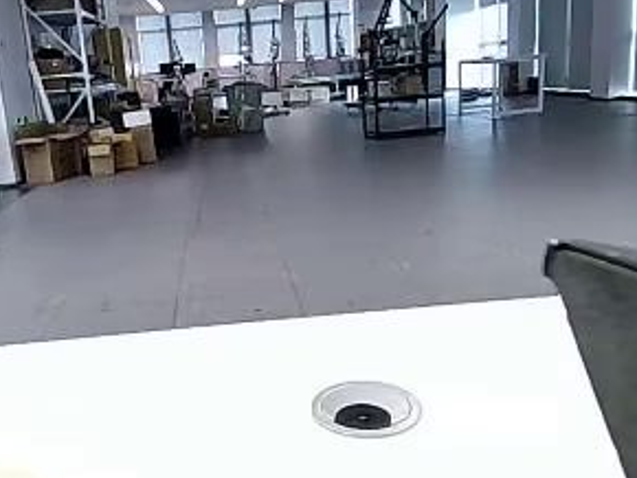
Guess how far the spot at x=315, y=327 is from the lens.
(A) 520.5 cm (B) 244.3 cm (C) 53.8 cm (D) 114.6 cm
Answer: C
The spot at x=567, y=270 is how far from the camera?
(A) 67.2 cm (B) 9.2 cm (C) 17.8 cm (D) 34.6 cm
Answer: B
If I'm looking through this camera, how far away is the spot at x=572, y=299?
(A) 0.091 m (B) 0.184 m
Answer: A
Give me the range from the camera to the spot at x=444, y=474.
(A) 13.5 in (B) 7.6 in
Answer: A
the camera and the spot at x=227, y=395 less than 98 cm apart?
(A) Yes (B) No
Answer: A
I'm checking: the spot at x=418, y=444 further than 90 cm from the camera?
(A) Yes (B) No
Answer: B
